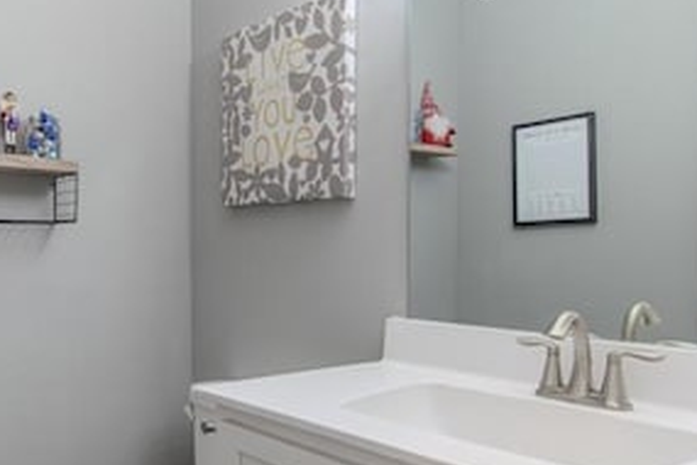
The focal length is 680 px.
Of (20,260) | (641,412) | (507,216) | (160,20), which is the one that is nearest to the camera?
(641,412)

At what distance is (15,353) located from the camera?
1.80 meters

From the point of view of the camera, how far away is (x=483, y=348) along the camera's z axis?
59.7 inches

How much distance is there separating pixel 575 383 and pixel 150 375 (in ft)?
4.46

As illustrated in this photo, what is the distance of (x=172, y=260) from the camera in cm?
221

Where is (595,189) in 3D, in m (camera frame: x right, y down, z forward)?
(0.45, -0.08, 1.41)

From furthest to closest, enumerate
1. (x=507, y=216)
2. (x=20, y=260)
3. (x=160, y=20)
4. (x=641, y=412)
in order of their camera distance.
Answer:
(x=160, y=20) > (x=20, y=260) > (x=507, y=216) > (x=641, y=412)

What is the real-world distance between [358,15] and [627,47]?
651 mm

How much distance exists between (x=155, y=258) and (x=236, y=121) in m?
0.53

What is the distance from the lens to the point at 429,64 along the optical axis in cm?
166

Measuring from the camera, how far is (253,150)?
1.97m

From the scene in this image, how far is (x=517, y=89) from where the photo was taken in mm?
1528

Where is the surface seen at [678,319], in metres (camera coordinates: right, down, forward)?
(0.55, 0.16, 1.29)

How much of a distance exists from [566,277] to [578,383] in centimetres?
22

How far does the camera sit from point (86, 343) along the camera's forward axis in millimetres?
1969

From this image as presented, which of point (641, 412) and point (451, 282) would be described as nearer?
point (641, 412)

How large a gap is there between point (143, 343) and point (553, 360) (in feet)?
4.33

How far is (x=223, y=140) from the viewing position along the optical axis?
2088 mm

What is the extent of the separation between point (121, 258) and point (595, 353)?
1.38 metres

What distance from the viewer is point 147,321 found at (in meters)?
2.14

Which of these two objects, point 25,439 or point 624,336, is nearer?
point 624,336

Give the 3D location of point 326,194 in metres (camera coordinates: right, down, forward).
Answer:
(-0.07, -0.09, 1.78)
